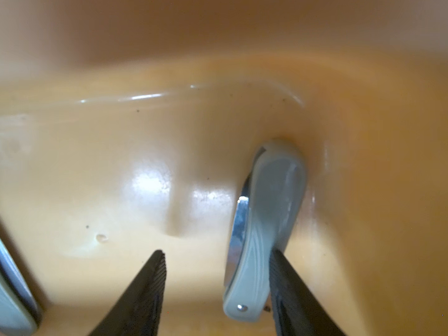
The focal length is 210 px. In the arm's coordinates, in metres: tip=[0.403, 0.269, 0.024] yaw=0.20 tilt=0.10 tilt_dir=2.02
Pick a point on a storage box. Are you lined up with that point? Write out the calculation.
Storage box: at (104, 155)
Where the gripper would land: (215, 243)
Gap right in the image ≈ -0.048 m
Gap up in the image ≈ 0.044 m
Image right, in the arm's axes = (cos(yaw), sin(yaw)) = (cos(0.20), sin(0.20)) = (0.980, 0.199)
Image up, in the arm's axes = (-sin(yaw), cos(yaw)) = (-0.199, 0.980)
Move = gap right × image right + gap up × image up = -0.048 × (0.980, 0.199) + 0.044 × (-0.199, 0.980) = (-0.056, 0.034) m
New position = tip + move = (0.403, 0.269) + (-0.056, 0.034) = (0.347, 0.303) m
Distance to move = √((-0.056)² + 0.034²) = 0.066 m
Lined up (within 0.02 m)? 0.066 ≥ 0.02, so no
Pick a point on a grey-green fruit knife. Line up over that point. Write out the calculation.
Grey-green fruit knife: at (263, 227)
Where the gripper would land: (215, 243)
Gap right in the image ≈ 0.019 m
Gap up in the image ≈ 0.020 m
Image right, in the arm's axes = (cos(yaw), sin(yaw)) = (cos(0.20), sin(0.20)) = (0.980, 0.199)
Image up, in the arm's axes = (-sin(yaw), cos(yaw)) = (-0.199, 0.980)
Move = gap right × image right + gap up × image up = 0.019 × (0.980, 0.199) + 0.020 × (-0.199, 0.980) = (0.015, 0.023) m
New position = tip + move = (0.403, 0.269) + (0.015, 0.023) = (0.418, 0.292) m
Distance to move = √(0.015² + 0.023²) = 0.027 m
Lined up to begin with (within 0.02 m)? 0.027 ≥ 0.02, so no
